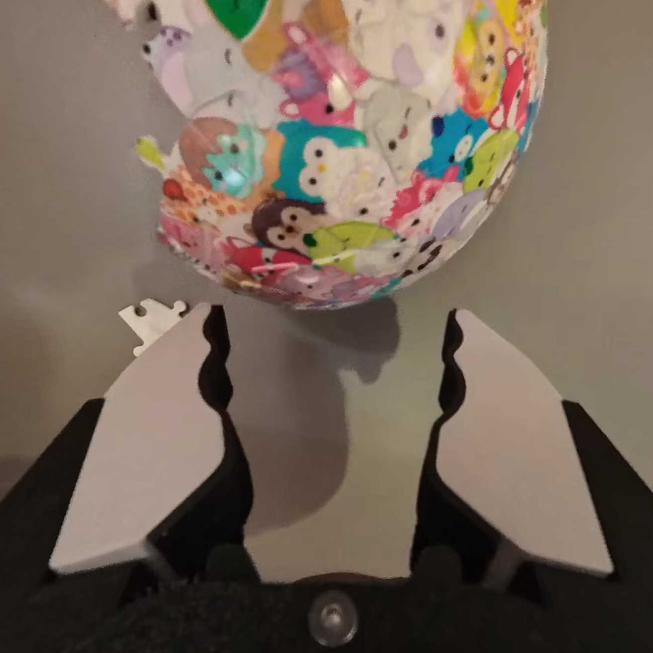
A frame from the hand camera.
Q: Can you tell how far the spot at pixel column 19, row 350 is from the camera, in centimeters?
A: 20.1
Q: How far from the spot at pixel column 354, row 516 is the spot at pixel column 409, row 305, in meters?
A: 0.117
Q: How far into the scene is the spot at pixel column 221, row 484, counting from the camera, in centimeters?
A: 6.9
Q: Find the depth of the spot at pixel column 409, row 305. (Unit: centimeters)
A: 20.1
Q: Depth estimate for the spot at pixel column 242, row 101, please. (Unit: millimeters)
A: 71
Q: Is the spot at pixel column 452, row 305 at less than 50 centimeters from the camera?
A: Yes.
